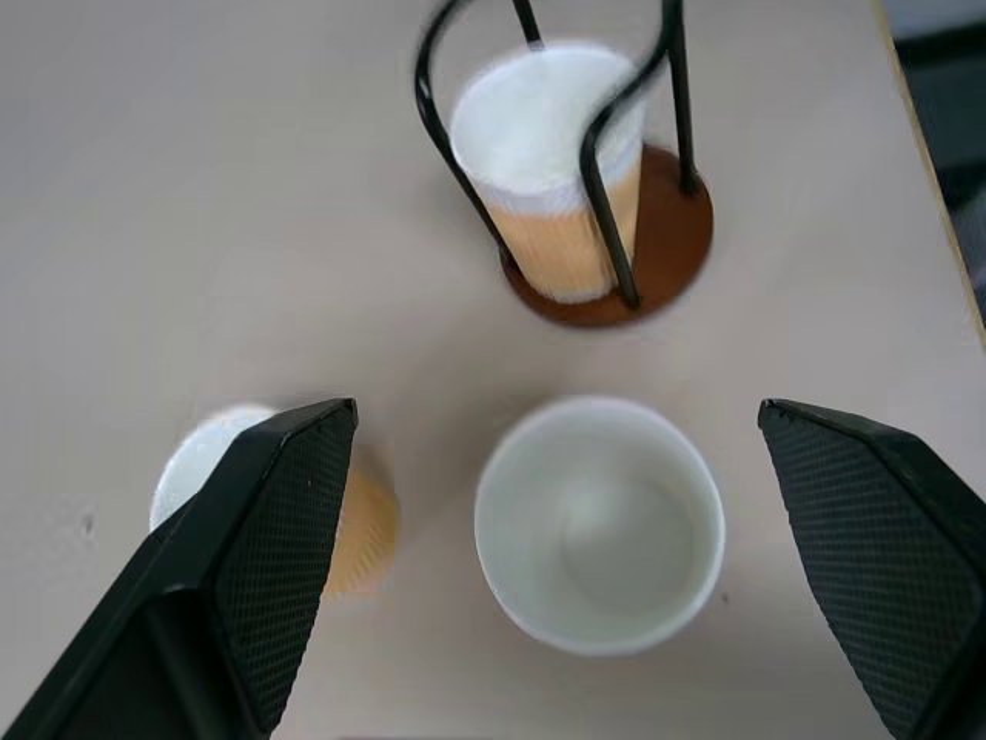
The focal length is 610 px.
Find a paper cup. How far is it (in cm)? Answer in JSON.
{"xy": [601, 524], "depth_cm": 26.0}
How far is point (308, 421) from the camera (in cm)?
8.6
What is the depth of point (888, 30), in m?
0.296
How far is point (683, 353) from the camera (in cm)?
27.4
